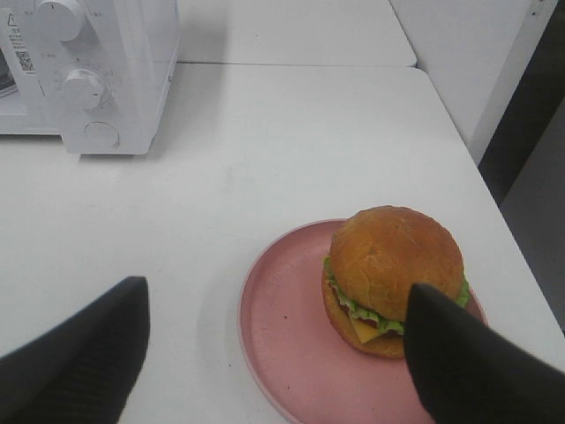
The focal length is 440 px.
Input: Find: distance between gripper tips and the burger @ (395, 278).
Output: 0.211 m
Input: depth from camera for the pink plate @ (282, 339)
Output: 0.369 m
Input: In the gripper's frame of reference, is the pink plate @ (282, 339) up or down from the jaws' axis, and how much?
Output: 0.172 m down
